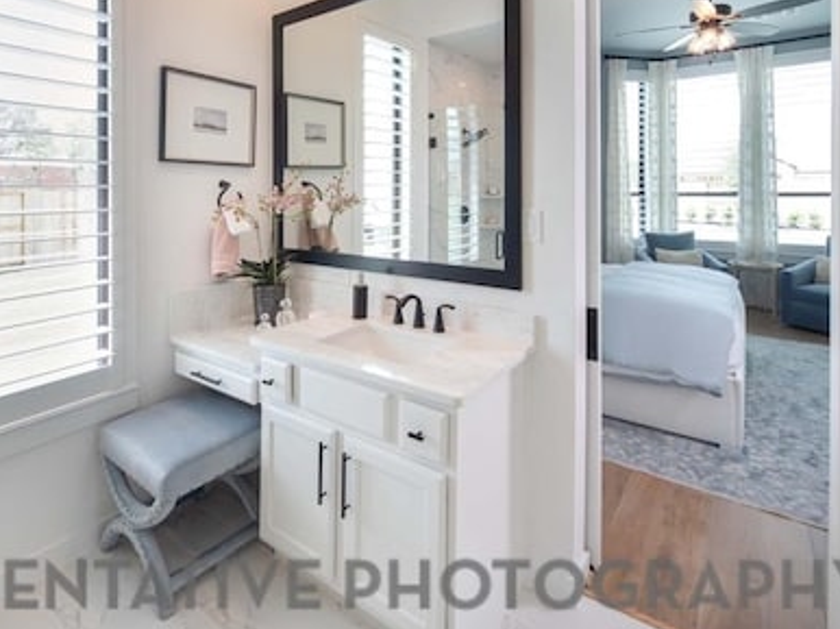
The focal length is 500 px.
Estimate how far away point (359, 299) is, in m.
2.08
